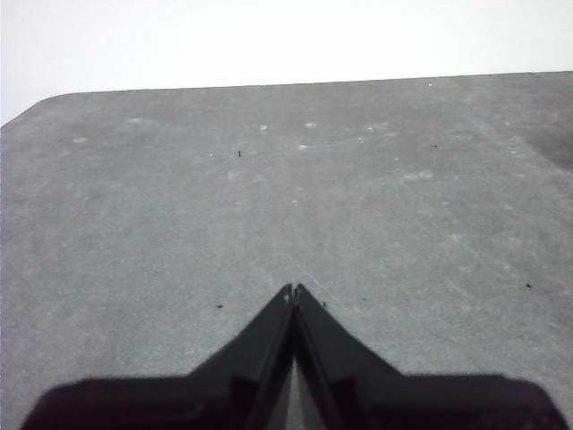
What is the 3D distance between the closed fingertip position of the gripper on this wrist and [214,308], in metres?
0.159

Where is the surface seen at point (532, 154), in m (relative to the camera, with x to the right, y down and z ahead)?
(0.271, -0.069, 0.463)

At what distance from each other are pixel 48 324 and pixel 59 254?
7.9 centimetres

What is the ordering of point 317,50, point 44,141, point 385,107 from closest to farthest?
point 44,141 < point 385,107 < point 317,50

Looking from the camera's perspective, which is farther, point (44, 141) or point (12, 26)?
point (12, 26)

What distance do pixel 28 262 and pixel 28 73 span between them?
0.507m

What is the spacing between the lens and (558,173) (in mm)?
425

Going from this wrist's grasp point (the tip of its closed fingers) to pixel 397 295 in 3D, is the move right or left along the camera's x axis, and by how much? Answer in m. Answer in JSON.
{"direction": "right", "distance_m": 0.072}

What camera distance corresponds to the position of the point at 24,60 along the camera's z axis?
2.197 feet

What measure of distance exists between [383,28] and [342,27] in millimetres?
70

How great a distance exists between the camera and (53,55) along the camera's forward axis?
669 mm

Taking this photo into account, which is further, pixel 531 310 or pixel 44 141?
pixel 44 141

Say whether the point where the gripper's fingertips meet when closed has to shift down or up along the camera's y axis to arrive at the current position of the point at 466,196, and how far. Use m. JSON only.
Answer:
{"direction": "up", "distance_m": 0.045}

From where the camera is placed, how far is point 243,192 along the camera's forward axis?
1.339ft

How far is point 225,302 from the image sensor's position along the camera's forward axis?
0.925 ft

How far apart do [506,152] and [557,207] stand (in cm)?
11.6

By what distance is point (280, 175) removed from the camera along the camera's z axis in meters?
0.436

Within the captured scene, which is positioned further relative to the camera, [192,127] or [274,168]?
[192,127]

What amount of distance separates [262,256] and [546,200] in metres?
0.271

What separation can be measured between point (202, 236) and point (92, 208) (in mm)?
123

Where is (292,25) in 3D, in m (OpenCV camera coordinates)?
(-0.002, -0.312, 0.671)

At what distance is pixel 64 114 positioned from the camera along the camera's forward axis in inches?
24.09

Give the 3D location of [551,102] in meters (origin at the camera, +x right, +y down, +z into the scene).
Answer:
(0.382, -0.168, 0.605)

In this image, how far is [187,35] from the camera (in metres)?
0.668

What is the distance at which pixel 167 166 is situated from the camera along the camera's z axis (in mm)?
461

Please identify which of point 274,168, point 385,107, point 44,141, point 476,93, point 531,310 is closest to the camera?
point 531,310

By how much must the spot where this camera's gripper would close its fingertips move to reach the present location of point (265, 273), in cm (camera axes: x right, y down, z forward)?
(-2.1, 1.7, 17.3)
